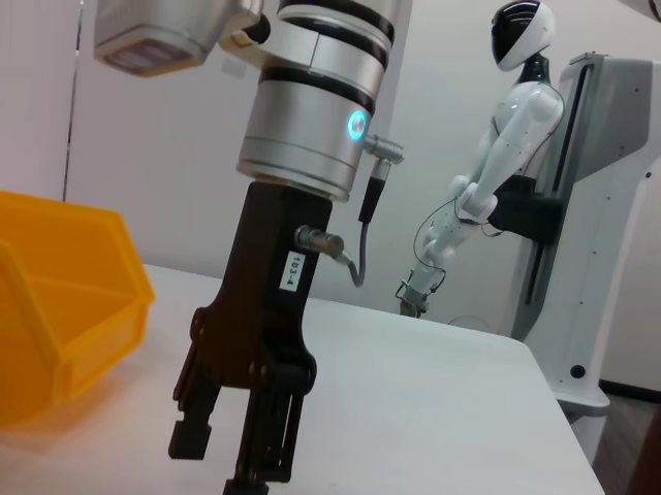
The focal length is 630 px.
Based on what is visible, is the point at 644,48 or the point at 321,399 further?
the point at 644,48

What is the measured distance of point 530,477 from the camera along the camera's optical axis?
43.5 centimetres

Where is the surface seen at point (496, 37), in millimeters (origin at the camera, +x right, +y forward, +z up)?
(524, 1930, 648)

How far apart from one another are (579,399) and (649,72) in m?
1.000

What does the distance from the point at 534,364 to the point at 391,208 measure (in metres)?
1.990

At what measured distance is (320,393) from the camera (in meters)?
0.510

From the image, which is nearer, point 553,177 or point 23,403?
point 23,403

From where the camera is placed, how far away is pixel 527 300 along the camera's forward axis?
6.647 feet

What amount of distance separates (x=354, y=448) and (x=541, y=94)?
156.0cm

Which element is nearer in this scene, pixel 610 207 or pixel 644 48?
pixel 610 207

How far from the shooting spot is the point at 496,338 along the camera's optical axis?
2.403 ft

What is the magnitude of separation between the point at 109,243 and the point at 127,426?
0.137 metres

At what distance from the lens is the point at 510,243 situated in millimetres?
2272

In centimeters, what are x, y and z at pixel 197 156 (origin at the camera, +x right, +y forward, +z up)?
(-16.0, 80.1, 12.0)

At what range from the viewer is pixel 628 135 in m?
1.813

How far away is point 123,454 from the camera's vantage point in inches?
15.00

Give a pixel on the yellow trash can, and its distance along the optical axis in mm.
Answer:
(63,309), 478 mm

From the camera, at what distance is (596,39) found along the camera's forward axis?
251.6 centimetres
